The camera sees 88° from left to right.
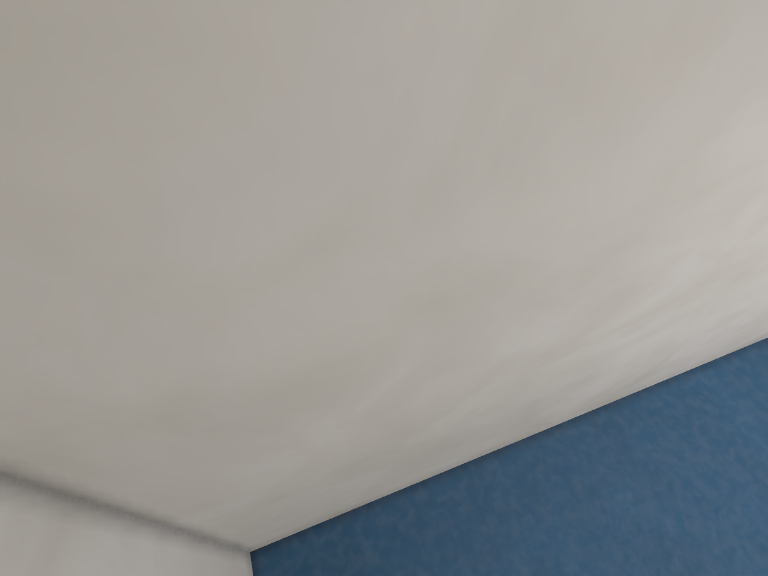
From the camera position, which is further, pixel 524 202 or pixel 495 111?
pixel 524 202

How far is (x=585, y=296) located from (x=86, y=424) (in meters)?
0.788

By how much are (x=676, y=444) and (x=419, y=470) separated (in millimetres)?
1082

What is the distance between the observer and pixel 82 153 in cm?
25.7

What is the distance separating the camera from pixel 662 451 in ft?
5.183

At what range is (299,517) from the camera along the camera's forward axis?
1257 mm

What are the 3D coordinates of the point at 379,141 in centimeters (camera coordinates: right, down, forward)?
(-0.4, -12.1, 32.8)

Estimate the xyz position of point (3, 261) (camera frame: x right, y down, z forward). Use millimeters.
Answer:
(-281, -20, 292)

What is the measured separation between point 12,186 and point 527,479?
1.694 meters

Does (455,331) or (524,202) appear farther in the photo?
(455,331)

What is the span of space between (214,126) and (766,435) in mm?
2262

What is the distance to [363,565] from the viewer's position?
4.464 feet

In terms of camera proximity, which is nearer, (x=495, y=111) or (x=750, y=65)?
(x=495, y=111)

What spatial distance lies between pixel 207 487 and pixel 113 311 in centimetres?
56.6

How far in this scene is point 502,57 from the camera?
31.1 cm

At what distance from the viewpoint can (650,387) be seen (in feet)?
5.725

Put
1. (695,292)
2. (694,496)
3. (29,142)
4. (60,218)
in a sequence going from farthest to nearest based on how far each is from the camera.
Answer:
1. (694,496)
2. (695,292)
3. (60,218)
4. (29,142)

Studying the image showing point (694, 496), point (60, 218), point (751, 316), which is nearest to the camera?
point (60, 218)

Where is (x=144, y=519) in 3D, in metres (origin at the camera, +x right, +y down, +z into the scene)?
(-0.477, 0.461, 0.789)

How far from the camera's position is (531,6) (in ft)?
0.946

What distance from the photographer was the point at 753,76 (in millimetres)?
433

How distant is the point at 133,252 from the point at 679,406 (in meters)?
2.076

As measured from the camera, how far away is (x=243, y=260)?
373 millimetres
